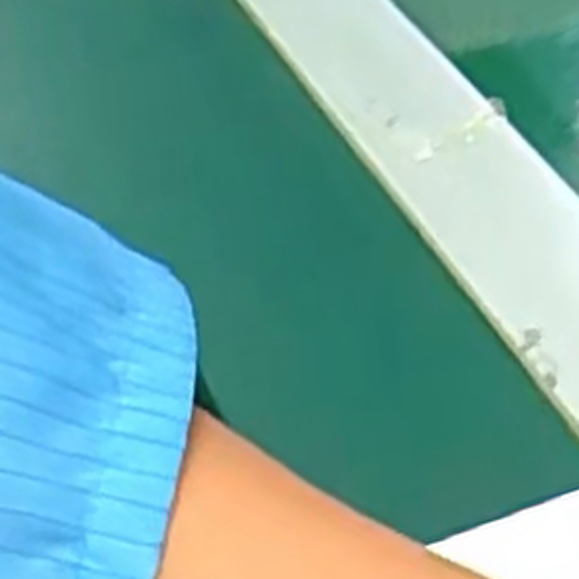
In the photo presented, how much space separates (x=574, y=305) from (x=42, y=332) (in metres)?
0.144

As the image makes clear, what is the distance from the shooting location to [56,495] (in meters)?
0.194

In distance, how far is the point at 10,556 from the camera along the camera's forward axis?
0.192 m

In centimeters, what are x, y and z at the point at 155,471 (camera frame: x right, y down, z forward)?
(-2.0, 2.7, 19.9)

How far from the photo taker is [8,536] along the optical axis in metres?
0.192

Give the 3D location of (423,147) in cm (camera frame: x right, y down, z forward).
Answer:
(3.6, -3.8, 35.5)

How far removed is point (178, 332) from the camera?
0.227m

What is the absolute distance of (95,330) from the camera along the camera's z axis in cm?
21.5

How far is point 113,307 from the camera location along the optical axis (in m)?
0.223

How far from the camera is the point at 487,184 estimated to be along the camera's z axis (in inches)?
13.32

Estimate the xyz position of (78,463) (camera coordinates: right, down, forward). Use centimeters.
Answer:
(-3.1, 2.6, 19.7)

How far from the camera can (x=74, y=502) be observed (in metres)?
0.194

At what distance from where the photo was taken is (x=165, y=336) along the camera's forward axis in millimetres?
225
